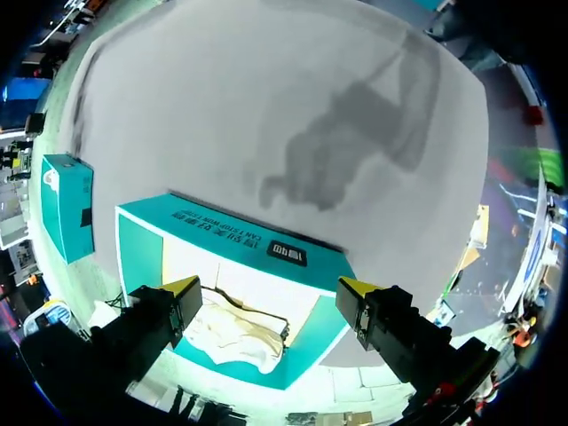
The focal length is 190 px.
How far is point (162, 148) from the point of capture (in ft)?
1.056

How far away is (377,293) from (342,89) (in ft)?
1.073

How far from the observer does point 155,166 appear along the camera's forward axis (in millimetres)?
331

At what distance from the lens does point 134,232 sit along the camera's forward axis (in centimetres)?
25.4

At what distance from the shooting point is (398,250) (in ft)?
1.036

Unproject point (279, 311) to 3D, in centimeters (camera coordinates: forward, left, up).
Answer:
(36.1, -0.2, -21.1)

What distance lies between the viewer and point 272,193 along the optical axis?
0.319 metres

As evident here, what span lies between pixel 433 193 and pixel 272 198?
328 mm

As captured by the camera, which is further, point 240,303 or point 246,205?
point 240,303

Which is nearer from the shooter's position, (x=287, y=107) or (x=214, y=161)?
(x=287, y=107)

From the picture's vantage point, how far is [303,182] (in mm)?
310

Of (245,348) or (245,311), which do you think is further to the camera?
(245,311)

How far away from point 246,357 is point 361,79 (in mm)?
572

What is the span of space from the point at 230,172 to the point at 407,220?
1.139 ft

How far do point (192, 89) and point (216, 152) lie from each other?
0.156m

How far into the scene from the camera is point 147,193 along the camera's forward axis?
0.346 meters

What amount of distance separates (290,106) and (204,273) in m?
0.362

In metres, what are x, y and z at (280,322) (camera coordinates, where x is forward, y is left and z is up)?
(0.355, -0.006, -0.236)

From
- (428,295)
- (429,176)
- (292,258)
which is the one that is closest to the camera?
(292,258)

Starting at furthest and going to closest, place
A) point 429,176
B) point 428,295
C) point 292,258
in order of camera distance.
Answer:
point 428,295 → point 429,176 → point 292,258

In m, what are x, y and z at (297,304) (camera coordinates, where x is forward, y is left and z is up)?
(0.352, -0.040, -0.189)

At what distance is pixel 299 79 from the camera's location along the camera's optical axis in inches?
10.66

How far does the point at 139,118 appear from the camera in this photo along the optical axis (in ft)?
1.024
